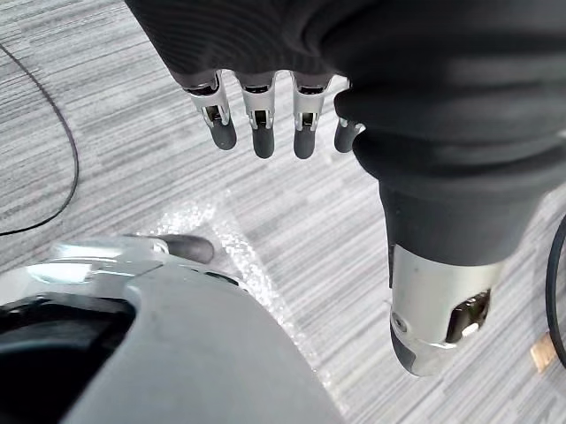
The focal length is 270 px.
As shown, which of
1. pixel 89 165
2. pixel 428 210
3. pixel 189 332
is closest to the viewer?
pixel 428 210

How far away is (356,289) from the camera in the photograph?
667 millimetres

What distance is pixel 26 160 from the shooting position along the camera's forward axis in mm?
496

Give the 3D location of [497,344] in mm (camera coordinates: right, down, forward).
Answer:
(653, 392, 834)

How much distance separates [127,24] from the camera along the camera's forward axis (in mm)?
542

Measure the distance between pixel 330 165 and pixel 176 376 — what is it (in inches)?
23.15

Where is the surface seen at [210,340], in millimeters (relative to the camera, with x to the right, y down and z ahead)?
(-44, 66, 146)

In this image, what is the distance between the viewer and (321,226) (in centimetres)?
63.6

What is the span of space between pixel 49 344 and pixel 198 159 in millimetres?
465

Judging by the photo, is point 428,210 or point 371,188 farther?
point 371,188

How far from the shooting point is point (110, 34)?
1.740ft

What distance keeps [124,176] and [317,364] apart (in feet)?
1.939

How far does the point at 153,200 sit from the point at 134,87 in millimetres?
233

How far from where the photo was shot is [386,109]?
5.9 centimetres

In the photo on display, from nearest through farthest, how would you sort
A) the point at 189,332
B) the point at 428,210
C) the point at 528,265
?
the point at 428,210
the point at 189,332
the point at 528,265

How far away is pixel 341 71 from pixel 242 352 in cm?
14.0

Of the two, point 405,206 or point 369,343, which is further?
point 369,343

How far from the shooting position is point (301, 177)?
2.043 feet

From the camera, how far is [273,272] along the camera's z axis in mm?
596

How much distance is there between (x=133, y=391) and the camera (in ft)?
0.356

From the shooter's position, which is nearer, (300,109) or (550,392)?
(300,109)

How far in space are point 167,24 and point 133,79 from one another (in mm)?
584

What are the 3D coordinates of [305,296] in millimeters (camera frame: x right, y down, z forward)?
(36, 179, 619)
